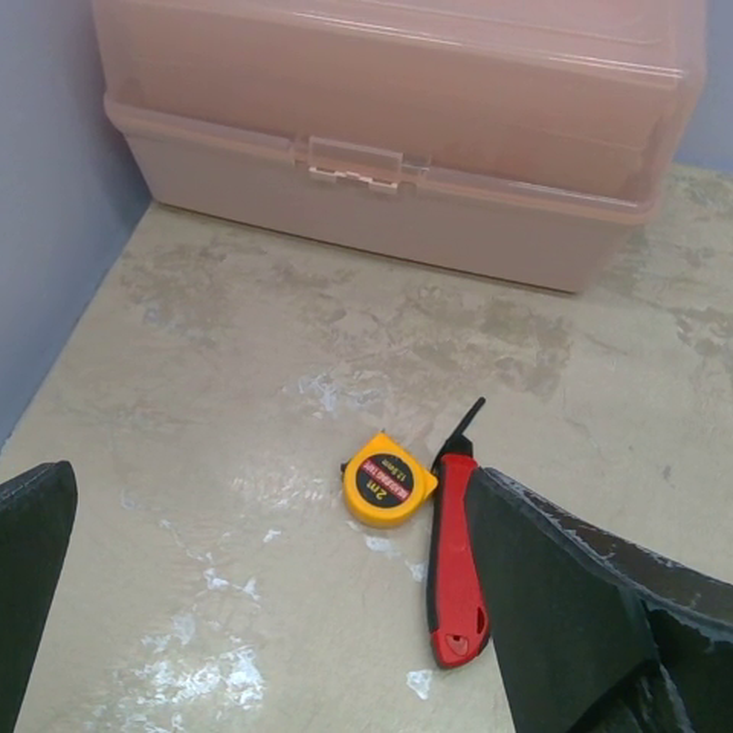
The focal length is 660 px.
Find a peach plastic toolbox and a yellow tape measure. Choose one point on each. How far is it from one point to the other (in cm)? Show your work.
Peach plastic toolbox: at (443, 133), depth: about 45.1 cm
Yellow tape measure: at (390, 481), depth: about 45.7 cm
Difference in the image plane: about 24.2 cm
Depth difference = 45.7 - 45.1 = 0.6 cm
Straight-line distance = sqrt(difference in the image plane^2 + depth difference^2) = sqrt(24.2^2 + 0.6^2) = 24.2 cm
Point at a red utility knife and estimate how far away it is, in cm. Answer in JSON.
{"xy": [457, 610], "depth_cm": 41.3}
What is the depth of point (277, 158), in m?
0.497
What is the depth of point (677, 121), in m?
0.405
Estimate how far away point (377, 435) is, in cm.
47.4
